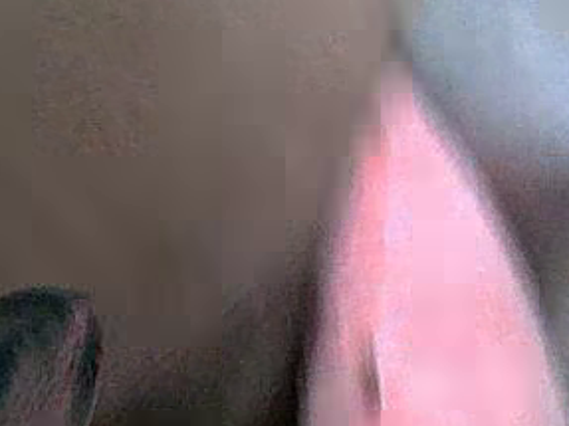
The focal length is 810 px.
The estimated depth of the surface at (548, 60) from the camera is 0.48 m.
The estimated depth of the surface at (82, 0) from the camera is 0.42 m.
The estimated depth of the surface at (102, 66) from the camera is 0.39 m.
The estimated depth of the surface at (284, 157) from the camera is 0.40 m.
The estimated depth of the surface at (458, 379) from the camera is 0.36 m.
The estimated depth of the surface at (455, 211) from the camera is 0.43 m.
